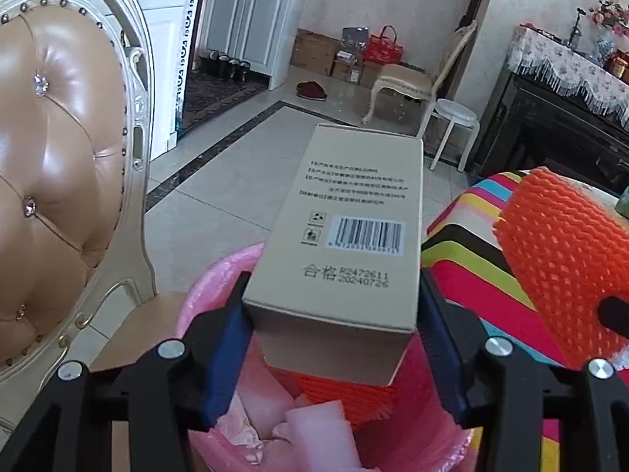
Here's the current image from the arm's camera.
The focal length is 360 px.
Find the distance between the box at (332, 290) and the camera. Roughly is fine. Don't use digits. Ten centimetres.
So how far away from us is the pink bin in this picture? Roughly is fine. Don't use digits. Twenty-five centimetres.
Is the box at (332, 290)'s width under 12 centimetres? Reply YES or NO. YES.
